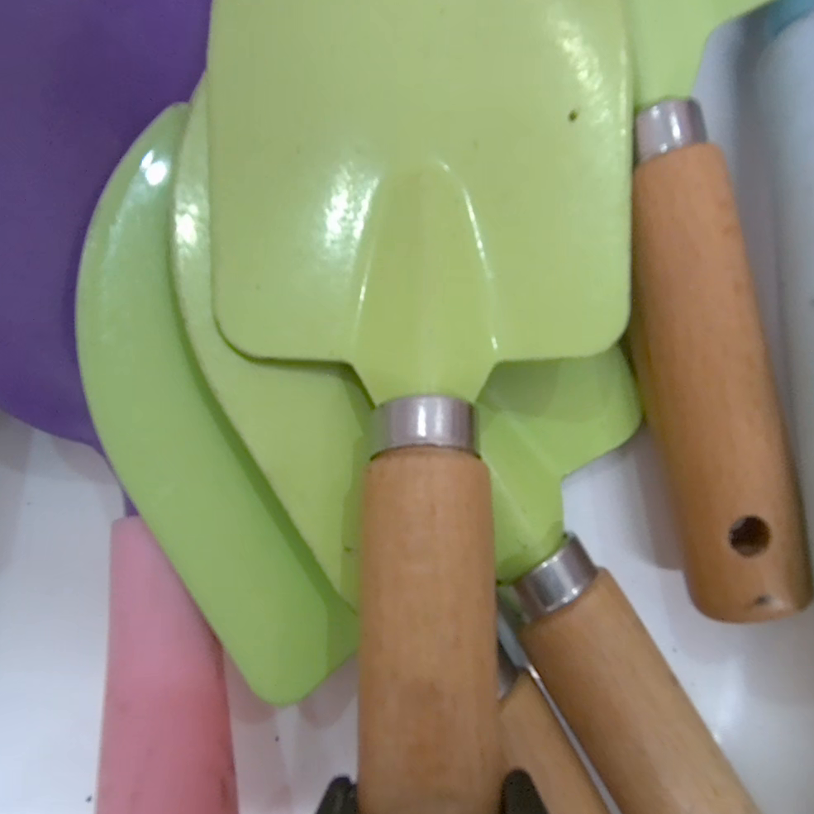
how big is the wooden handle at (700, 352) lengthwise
about 7.8 cm

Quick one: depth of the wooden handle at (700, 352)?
about 9.6 cm

